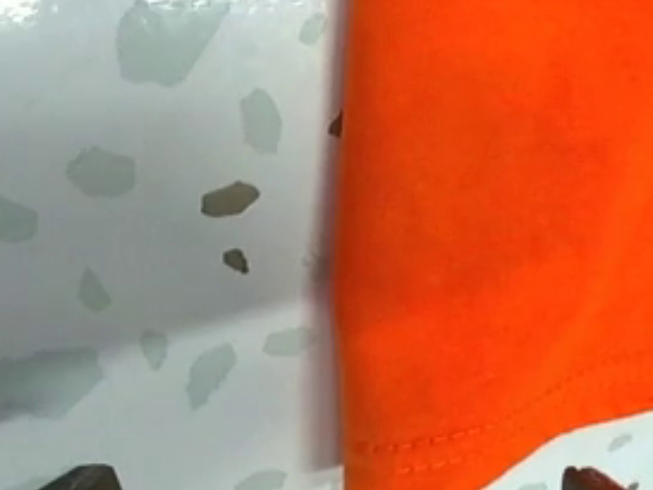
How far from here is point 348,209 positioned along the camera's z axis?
0.556 feet

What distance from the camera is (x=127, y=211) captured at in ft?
0.512

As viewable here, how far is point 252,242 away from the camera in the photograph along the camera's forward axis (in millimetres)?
169

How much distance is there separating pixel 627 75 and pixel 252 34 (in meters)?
0.075

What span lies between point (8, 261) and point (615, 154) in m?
0.116

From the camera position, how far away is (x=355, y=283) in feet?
0.571

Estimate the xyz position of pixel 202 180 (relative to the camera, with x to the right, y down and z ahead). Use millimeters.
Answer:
(-21, -11, 159)

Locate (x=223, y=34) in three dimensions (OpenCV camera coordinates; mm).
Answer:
(-16, -32, 150)

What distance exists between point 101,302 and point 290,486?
6.7cm

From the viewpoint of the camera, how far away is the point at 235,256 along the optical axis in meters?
0.169

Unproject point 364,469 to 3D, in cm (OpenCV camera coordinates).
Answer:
(0.8, 4.6, 18.7)

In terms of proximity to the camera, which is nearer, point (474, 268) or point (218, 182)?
point (218, 182)

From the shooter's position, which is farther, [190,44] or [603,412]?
[603,412]

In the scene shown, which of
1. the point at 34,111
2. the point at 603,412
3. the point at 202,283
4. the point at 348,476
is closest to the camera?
the point at 34,111

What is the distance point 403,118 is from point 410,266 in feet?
0.095

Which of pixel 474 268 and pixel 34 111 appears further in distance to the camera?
pixel 474 268

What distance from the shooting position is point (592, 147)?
18.3 cm

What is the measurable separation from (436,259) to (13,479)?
88 millimetres

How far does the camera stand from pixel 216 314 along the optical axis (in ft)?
0.569

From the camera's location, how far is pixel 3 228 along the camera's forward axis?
0.148 m

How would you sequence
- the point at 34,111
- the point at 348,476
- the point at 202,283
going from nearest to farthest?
the point at 34,111, the point at 202,283, the point at 348,476

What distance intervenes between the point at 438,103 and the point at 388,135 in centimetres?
1.0

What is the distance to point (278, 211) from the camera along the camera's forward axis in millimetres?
169
